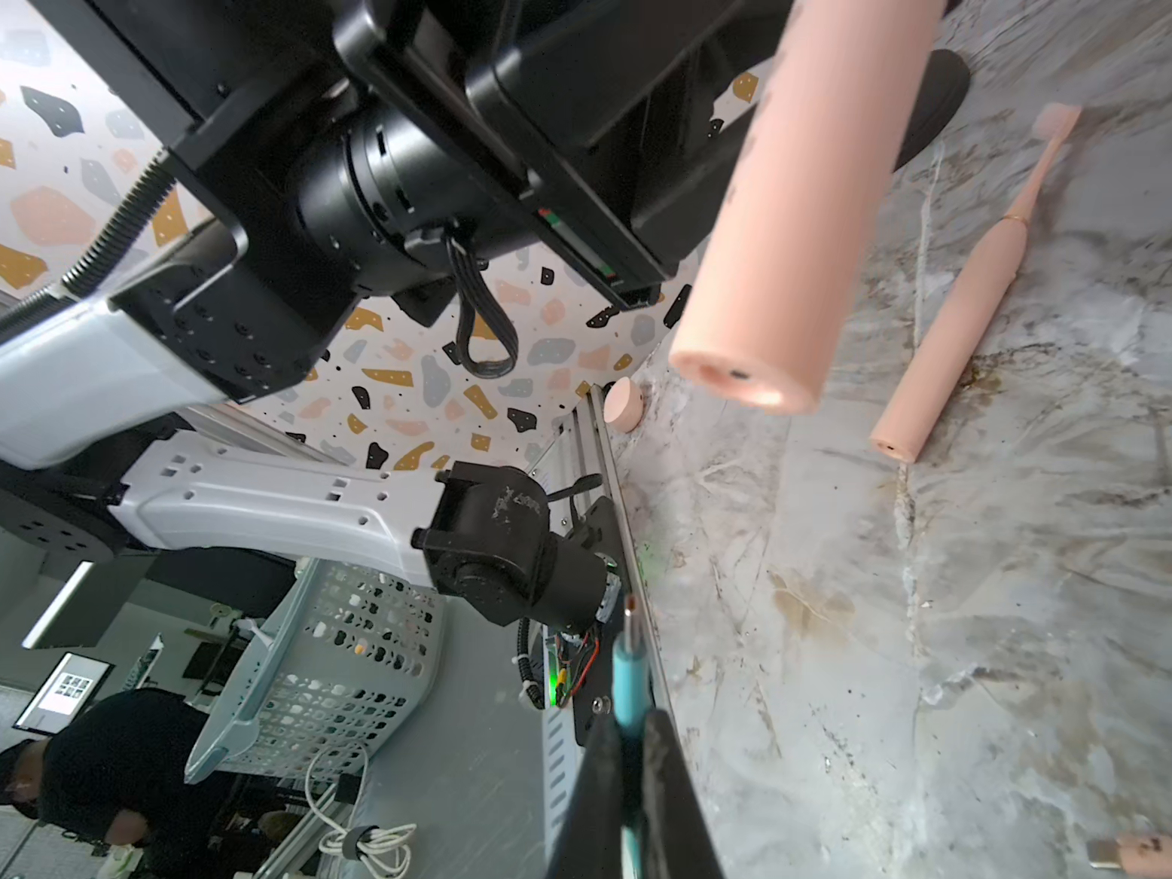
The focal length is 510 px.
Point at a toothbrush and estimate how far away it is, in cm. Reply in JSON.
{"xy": [942, 355], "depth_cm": 26.0}
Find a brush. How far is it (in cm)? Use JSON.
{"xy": [1143, 855], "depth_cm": 15.0}
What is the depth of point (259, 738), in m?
0.549
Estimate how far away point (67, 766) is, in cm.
188.0
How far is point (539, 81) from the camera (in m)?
0.100
